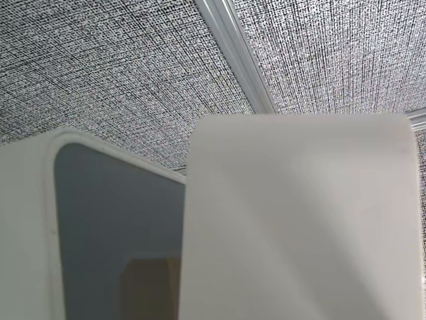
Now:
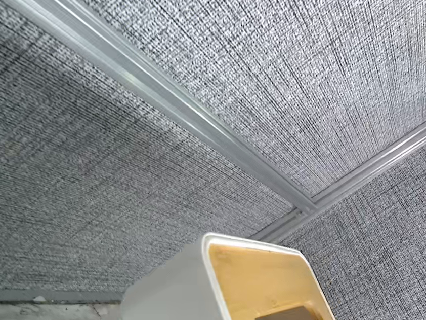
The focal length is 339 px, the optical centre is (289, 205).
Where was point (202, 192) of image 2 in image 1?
[177, 85]
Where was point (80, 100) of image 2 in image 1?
out of view
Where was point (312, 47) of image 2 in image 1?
out of view
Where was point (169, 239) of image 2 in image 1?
[122, 126]
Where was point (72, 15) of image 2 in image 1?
out of view
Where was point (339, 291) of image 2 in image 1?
hidden
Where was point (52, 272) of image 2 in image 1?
out of view
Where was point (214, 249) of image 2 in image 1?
moved
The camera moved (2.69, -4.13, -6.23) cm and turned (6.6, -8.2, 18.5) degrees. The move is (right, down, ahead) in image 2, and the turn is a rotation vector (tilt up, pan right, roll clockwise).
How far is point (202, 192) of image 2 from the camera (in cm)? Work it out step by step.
Match in image 1: (177, 85)
Lens distortion: small, but non-square pixels can throw off triangulation
Depth by eye ≈ 66.6 cm
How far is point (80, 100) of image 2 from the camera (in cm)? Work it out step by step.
Match in image 1: out of view, so can't triangulate
Depth by eye ≈ 39.9 cm
